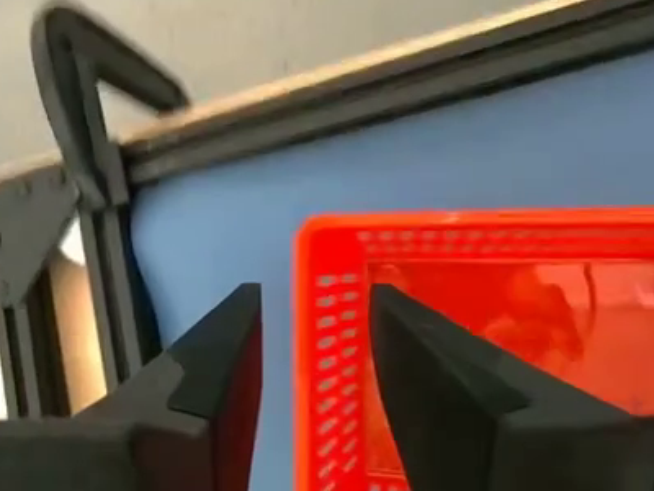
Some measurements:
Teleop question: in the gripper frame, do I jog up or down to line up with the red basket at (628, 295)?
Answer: down
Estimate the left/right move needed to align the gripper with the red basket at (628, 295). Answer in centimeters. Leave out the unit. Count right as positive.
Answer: +11.3
